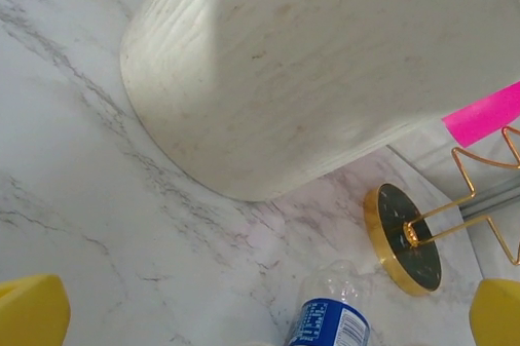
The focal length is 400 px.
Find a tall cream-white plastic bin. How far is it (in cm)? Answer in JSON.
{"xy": [285, 50], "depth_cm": 23.4}
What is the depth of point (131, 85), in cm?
31.4
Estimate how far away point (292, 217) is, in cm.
40.3
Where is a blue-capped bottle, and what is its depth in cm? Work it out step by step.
Position in the image: (329, 338)
Edge pixels: (288, 339), (367, 341)
Apparent size = √((367 - 288)² + (341 - 339)²) = 79 px
Real size ≈ 5.9 cm
Distance = focal length · real size / apparent size = 400 · 5.9 / 79 = 29.9 cm
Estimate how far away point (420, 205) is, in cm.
67.8
